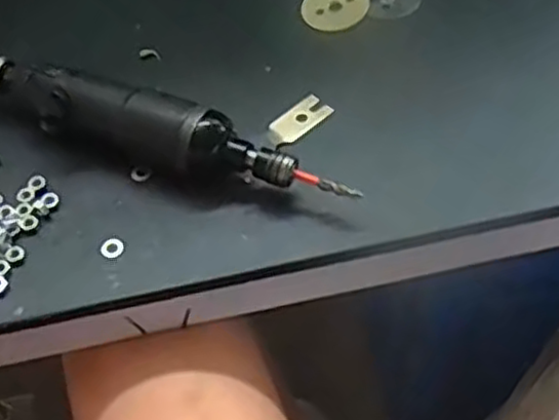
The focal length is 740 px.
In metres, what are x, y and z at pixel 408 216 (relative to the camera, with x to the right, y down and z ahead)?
(0.072, 0.003, 0.414)

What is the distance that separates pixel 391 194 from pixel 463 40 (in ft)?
0.470

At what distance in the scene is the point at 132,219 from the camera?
42.2 centimetres

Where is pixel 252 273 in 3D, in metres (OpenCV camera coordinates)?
(-0.015, 0.035, 0.402)

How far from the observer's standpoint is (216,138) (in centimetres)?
41.2

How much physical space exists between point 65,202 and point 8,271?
0.053 meters

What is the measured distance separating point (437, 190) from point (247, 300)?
0.414 feet

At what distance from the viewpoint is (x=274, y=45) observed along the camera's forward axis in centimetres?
50.0

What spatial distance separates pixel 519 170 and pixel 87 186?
0.255 meters

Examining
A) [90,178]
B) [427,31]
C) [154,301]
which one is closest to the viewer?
[154,301]

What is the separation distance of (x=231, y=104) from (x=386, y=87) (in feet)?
0.335

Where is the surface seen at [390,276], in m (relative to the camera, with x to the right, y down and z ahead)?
(0.065, 0.039, 0.432)

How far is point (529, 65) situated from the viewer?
1.588 ft

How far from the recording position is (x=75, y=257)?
0.404 metres

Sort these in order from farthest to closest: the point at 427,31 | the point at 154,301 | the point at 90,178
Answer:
1. the point at 427,31
2. the point at 90,178
3. the point at 154,301

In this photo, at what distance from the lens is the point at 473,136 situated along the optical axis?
45.2 cm

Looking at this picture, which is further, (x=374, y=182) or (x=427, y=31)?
(x=427, y=31)

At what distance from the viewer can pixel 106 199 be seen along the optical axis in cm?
43.2

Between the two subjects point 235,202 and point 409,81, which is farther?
point 409,81

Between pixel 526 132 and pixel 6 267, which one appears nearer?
pixel 6 267

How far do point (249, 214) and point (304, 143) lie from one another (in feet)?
0.193

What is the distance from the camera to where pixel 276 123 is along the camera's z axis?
17.85 inches

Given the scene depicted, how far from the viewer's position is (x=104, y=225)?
417mm
